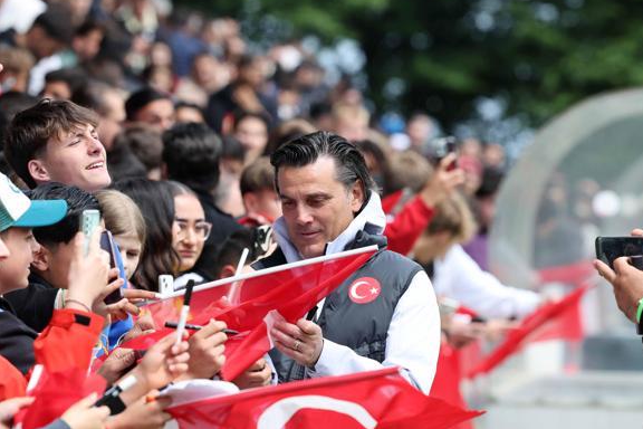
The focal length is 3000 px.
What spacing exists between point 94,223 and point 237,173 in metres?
8.79

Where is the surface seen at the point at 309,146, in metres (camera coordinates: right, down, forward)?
(-0.04, -0.24, 10.50)

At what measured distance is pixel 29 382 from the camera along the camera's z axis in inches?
339

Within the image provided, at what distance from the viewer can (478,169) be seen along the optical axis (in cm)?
3508

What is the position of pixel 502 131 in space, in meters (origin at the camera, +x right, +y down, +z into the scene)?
(3.75, -1.72, 61.98)

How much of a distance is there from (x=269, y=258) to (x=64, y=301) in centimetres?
134

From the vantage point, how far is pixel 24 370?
368 inches

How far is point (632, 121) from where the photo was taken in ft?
87.9

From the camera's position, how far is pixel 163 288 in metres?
10.6

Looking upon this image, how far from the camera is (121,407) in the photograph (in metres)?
8.53

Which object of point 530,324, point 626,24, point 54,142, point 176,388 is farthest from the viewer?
point 626,24

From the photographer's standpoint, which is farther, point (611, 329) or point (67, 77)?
point (611, 329)

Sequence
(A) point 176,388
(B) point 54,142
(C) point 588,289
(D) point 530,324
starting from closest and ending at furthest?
(A) point 176,388 → (B) point 54,142 → (D) point 530,324 → (C) point 588,289

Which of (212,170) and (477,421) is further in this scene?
(477,421)

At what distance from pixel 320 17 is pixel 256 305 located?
42856 millimetres

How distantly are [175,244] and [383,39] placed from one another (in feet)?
158

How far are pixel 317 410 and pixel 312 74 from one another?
28253mm

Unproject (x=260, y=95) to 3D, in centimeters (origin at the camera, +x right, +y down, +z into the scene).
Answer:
(-58, -113, 2855)

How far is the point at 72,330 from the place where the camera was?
28.4 feet

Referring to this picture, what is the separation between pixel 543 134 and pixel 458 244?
7.33 meters

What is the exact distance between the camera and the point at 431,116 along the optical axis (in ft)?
200

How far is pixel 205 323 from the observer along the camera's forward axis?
32.1 ft

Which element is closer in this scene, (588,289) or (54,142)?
(54,142)
